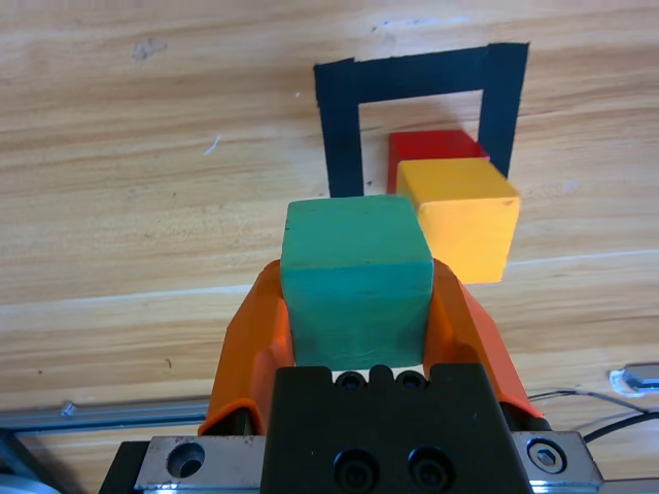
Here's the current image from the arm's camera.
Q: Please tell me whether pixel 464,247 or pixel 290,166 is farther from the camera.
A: That would be pixel 290,166.
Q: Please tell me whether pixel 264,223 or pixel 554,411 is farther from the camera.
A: That would be pixel 554,411.
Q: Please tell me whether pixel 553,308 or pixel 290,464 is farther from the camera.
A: That would be pixel 553,308.
